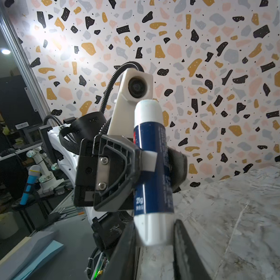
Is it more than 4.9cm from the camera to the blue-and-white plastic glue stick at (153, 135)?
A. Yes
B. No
A
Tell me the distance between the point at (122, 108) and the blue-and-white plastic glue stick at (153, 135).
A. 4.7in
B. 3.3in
B
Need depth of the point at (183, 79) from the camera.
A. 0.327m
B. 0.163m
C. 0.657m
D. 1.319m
C
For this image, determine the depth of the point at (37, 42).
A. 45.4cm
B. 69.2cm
B
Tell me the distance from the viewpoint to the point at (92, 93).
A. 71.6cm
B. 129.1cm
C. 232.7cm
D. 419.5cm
A
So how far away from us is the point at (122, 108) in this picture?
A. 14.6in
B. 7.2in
B
